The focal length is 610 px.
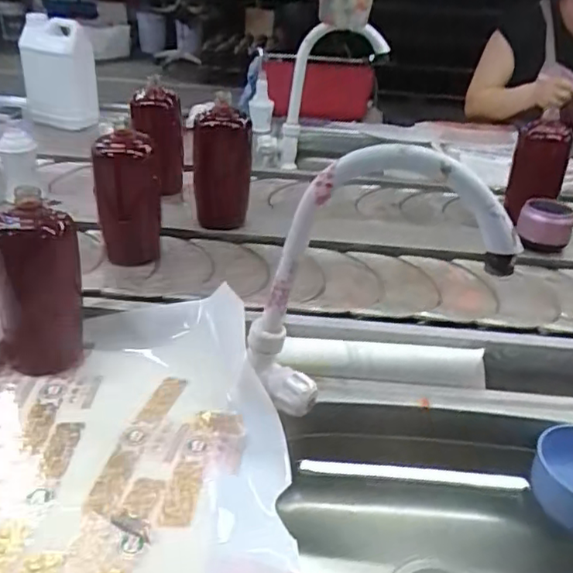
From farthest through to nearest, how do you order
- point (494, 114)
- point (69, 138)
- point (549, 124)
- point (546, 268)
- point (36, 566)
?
1. point (494, 114)
2. point (69, 138)
3. point (549, 124)
4. point (546, 268)
5. point (36, 566)

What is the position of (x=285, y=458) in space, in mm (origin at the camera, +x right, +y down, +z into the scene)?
(-1, 152, 543)

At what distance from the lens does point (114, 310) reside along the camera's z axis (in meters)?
0.724

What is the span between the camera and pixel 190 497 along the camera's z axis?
501 millimetres

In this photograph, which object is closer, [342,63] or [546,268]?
[546,268]

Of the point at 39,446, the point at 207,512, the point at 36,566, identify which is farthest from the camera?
the point at 39,446

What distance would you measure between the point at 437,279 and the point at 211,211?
55.6 cm

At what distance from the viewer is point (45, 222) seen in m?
0.615

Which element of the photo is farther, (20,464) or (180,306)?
(180,306)

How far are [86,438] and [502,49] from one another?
5.219 feet

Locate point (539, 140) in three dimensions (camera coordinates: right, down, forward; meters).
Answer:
(0.420, -0.243, 1.019)

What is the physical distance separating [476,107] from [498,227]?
1.502 m

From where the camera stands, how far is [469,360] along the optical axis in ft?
2.243

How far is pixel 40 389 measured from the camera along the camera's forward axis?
2.056ft

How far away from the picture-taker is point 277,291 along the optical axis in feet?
1.856

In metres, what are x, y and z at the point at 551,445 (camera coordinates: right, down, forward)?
(0.276, 0.165, 0.637)

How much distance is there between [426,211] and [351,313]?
1.558 ft

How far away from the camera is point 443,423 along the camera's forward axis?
670mm

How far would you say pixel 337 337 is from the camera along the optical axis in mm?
716

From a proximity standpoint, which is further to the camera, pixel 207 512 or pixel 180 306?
pixel 180 306

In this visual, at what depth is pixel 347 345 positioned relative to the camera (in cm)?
69.3

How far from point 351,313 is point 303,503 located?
0.741 ft

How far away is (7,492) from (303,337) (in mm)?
340
